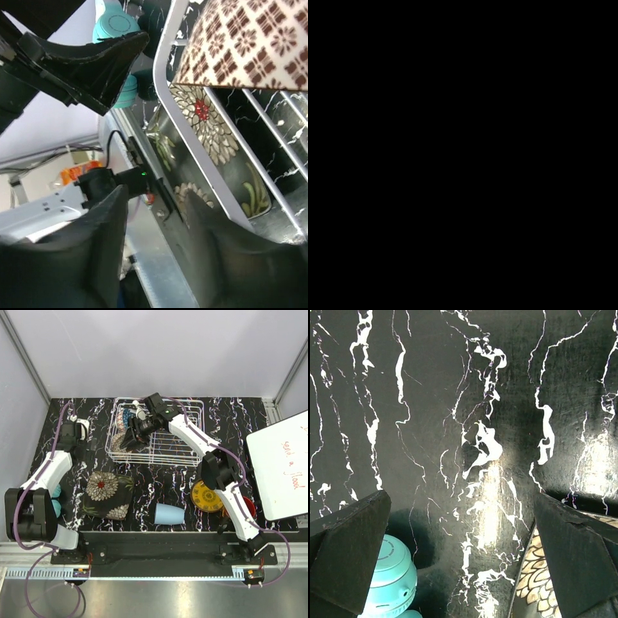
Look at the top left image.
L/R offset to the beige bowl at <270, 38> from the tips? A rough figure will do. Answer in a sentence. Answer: Lining my fingers up with the beige bowl at <270, 38> takes a sideways move of 4 centimeters right.
